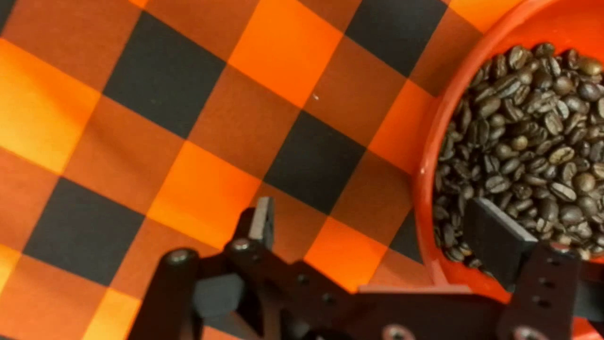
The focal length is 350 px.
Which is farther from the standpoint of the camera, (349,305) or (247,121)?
(247,121)

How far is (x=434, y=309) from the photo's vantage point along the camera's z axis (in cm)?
9.1

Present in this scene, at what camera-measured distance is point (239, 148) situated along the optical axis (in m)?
0.166

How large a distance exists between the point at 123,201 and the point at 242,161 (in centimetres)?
5.7

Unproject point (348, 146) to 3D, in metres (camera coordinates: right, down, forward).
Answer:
(0.023, -0.013, 0.176)

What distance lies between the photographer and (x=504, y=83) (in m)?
0.164

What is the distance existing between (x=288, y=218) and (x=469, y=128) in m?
0.101

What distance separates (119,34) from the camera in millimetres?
146

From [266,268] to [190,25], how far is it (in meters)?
0.110

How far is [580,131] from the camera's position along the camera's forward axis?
6.59 inches

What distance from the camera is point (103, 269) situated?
0.165 metres

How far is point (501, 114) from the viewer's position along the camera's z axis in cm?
16.7

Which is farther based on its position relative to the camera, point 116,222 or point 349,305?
point 116,222

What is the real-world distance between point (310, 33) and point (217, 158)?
2.87 inches

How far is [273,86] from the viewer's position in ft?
0.533

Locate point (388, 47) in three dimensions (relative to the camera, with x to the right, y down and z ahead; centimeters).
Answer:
(4.2, -6.0, 17.0)

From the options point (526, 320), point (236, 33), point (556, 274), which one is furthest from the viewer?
point (236, 33)

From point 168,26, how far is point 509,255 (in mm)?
165

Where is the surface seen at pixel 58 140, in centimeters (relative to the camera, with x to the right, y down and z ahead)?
(-10.5, -1.3, 15.0)

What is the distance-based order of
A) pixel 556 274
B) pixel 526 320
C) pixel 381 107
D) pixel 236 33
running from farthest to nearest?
pixel 381 107 > pixel 236 33 > pixel 556 274 > pixel 526 320

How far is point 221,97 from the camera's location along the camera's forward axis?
0.159 metres

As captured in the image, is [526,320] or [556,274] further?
[556,274]
